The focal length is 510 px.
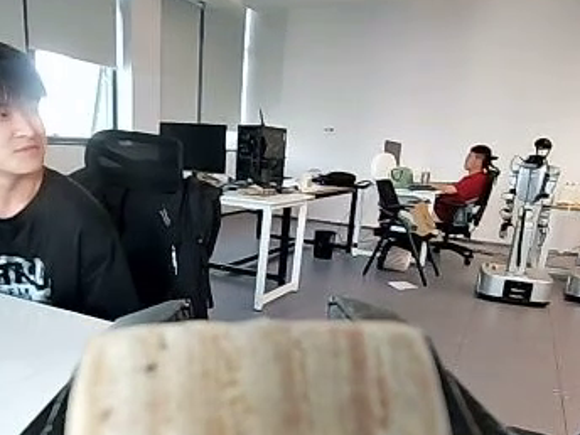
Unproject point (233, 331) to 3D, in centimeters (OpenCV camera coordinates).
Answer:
(-0.7, 1.3, 5.8)

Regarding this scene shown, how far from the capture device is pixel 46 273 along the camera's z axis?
95.6 centimetres

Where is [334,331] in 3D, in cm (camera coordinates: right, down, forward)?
(0.5, 1.4, 6.0)

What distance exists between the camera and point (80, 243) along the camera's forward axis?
0.98 metres

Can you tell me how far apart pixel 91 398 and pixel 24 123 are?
964mm

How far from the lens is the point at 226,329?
2.31 inches

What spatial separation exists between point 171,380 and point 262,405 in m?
0.01

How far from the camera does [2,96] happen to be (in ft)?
2.86

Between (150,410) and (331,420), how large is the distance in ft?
0.07

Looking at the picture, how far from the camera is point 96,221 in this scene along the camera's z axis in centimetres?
101.4

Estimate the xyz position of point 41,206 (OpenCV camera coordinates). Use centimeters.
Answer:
(-48.5, -2.2, 96.6)

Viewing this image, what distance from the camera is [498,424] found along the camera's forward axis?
2.68 inches

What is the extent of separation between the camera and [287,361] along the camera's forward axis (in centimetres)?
5.8

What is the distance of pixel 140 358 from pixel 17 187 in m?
1.02

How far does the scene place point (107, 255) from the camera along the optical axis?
1.01 meters

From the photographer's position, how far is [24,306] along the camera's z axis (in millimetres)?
900
